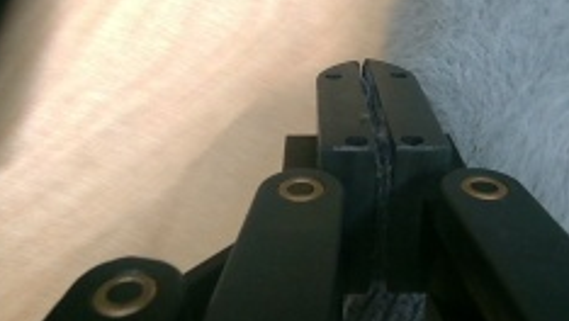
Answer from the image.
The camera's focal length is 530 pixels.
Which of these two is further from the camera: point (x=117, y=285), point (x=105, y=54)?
Looks like point (x=105, y=54).
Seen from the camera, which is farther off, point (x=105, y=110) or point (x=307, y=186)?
The farther one is point (x=105, y=110).
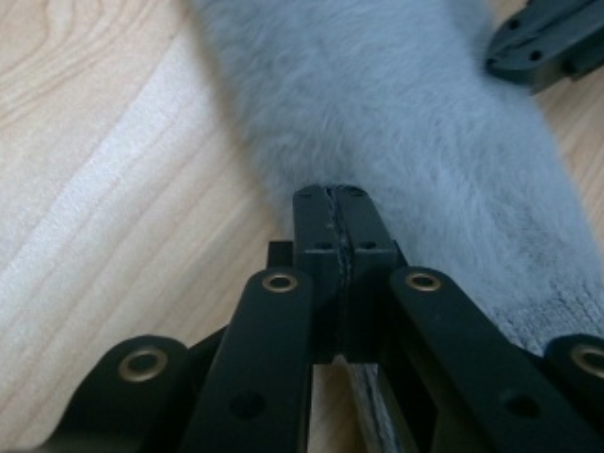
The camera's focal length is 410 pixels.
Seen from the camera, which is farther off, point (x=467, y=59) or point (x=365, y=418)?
The farther one is point (x=467, y=59).
